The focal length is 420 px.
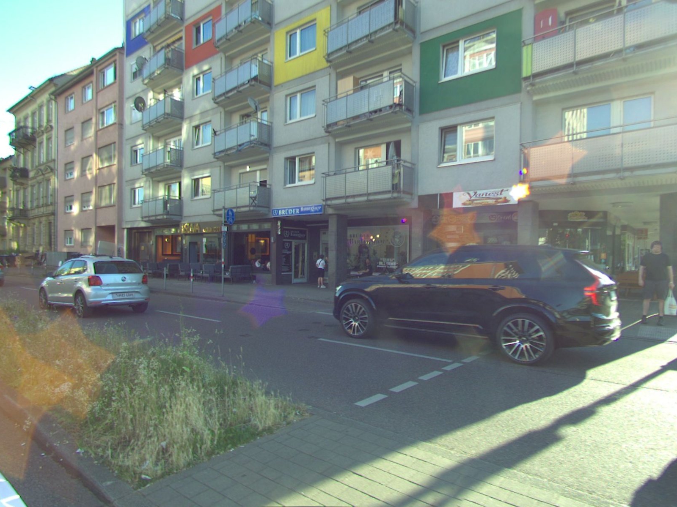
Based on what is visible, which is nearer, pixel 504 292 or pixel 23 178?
pixel 504 292

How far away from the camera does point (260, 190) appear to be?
19.2 metres

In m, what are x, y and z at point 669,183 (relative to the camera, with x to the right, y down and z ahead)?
(8.12, -1.67, 10.97)

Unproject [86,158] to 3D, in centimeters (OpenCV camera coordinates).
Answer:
(-2056, -754, 3303)

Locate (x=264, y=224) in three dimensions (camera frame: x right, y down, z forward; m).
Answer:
(-3.62, -1.39, 20.23)

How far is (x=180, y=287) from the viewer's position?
1897 centimetres

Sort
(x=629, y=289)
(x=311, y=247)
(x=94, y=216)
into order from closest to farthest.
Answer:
(x=629, y=289), (x=311, y=247), (x=94, y=216)

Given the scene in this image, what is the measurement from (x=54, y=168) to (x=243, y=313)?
35806 mm

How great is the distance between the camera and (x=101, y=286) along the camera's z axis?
30.8 feet

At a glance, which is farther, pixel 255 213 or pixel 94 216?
pixel 94 216

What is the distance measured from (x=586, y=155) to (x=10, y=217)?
5040 centimetres

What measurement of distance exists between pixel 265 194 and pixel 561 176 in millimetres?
12143

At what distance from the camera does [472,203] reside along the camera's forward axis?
13.8 metres

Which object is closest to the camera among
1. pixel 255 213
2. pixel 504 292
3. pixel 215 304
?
pixel 504 292

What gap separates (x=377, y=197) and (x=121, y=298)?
8890 mm

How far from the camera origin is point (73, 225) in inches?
1354

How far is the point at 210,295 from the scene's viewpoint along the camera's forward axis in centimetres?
1580

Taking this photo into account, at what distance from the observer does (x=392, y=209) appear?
15.7 m

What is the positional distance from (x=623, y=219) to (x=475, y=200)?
9.87 metres

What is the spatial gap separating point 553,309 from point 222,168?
18.8 meters

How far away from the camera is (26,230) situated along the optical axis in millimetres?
43087

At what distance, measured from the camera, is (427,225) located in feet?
50.3

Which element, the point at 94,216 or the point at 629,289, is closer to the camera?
the point at 629,289
